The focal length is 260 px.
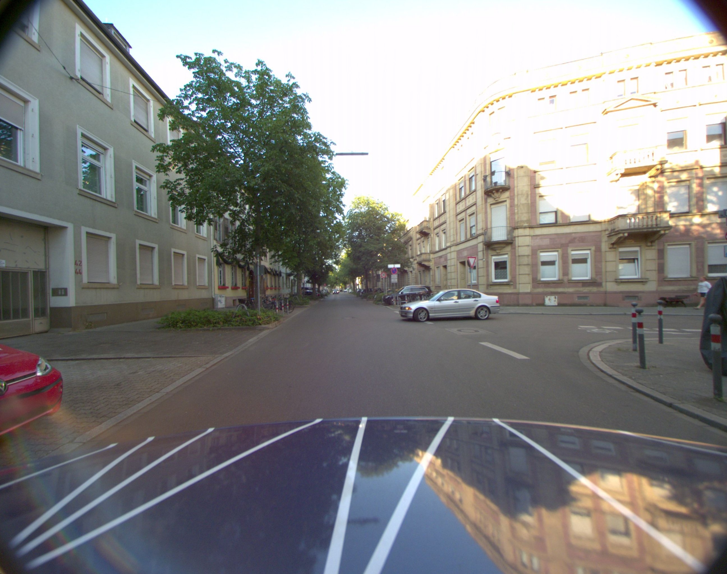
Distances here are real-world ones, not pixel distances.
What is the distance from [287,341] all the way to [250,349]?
125cm

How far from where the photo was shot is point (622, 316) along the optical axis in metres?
12.8

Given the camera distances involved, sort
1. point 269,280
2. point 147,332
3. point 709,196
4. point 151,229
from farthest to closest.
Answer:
point 269,280
point 709,196
point 151,229
point 147,332

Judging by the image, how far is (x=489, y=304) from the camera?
11068mm

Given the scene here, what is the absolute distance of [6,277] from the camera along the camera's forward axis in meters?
7.73

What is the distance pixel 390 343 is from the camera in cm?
744

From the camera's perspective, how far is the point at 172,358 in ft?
21.2

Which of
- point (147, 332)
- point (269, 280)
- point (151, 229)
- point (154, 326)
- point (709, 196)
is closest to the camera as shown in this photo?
point (147, 332)

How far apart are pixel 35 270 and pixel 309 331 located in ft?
30.2

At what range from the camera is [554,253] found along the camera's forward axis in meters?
16.1

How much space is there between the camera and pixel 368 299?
34.9 meters

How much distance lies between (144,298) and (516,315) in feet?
63.2

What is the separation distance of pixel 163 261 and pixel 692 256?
29.1 m

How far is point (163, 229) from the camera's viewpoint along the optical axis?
13787 millimetres

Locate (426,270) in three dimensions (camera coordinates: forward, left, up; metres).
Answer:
(30.24, -7.27, 2.26)

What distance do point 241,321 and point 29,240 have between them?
6.95 metres

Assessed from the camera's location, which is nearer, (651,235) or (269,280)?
(651,235)

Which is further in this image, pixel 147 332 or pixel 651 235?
pixel 651 235

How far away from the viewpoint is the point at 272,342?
8.30 metres

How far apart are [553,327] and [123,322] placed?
58.2 ft

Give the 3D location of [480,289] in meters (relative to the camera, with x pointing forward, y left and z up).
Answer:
(18.64, -8.43, 0.04)

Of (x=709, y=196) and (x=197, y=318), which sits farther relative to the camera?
(x=709, y=196)

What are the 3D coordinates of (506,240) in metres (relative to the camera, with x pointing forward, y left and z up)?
(16.95, -9.42, 3.30)
